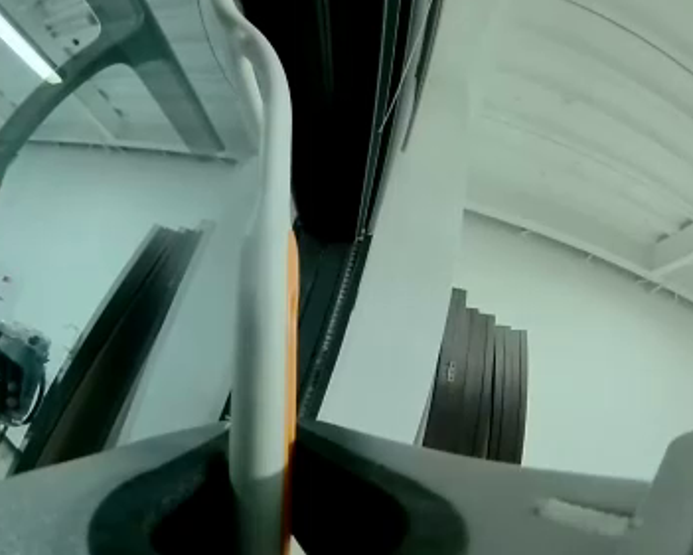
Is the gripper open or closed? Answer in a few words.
Closed on something
Depth to point (28, 218), please. [metres] Answer in JSON.
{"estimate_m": 1.799}
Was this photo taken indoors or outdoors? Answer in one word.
Indoors
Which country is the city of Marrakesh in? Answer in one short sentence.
Marrakesh is in Morocco.
Which is nearer to the camera, would you say: point (486, 285) or point (378, 368)? Answer in JSON.
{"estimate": "point (378, 368)"}
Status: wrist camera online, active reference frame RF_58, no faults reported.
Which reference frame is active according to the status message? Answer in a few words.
RF_58
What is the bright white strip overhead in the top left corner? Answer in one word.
Light
Work out how far the spot at (259, 370) is from the camera's viewpoint. [metres] Answer in JSON.
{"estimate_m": 0.079}
So how far is point (320, 307) from the spot at (259, 370)? [metres] Answer in JSON.
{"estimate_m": 0.678}
